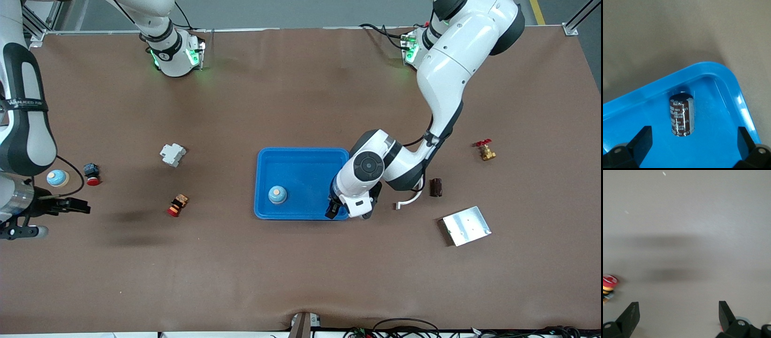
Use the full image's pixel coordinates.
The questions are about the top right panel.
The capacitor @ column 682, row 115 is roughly 2.7 cm across.
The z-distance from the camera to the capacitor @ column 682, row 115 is 16.8 cm.
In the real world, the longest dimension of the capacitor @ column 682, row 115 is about 5.3 cm.
